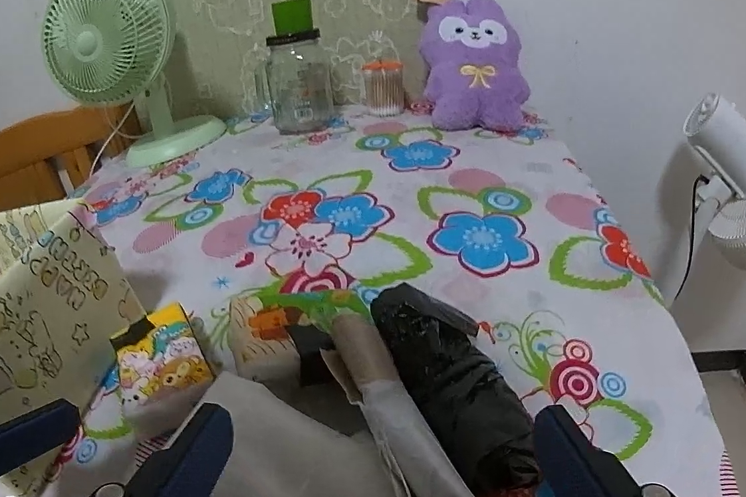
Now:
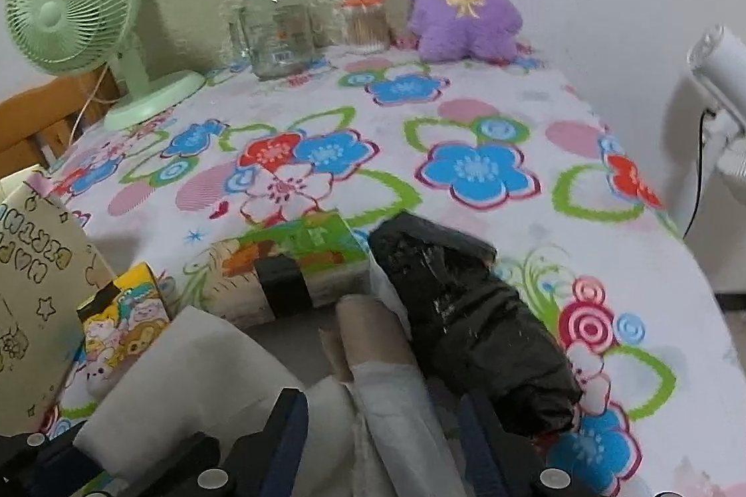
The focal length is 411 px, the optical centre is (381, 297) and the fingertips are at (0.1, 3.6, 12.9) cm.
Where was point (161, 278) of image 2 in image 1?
[191, 318]
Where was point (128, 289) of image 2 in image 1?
[163, 325]
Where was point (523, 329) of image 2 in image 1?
[500, 398]
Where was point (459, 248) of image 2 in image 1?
[449, 322]
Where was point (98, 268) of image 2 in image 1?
[130, 302]
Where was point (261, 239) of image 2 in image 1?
[287, 304]
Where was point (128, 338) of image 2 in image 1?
[164, 371]
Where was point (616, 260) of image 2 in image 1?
[603, 325]
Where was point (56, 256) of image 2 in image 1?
[94, 287]
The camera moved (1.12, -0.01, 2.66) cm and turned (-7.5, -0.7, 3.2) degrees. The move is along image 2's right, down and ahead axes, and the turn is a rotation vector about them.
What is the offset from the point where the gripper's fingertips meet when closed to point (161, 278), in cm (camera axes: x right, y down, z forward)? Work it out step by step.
Match in image 1: (191, 318)
Lens distortion: too large to triangulate
Depth ≈ 22.5 cm
Right of the camera ≈ -13.4 cm
Down from the camera ≈ -1.1 cm
Offset = (right, down, depth) - fingertips = (-13.4, -1.1, 22.5) - (0.1, 3.6, 12.9) = (-13.5, -4.7, 9.6) cm
If I closed now, would that point be between the fingertips? no
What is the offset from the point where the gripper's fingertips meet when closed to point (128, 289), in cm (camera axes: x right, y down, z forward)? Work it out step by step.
Match in image 1: (163, 325)
Lens distortion: too large to triangulate
Depth ≈ 18.7 cm
Right of the camera ≈ -13.4 cm
Down from the camera ≈ -0.4 cm
Offset = (right, down, depth) - fingertips = (-13.4, -0.4, 18.7) - (0.1, 3.6, 12.9) = (-13.5, -4.0, 5.8) cm
If I closed now, would that point be between the fingertips? no
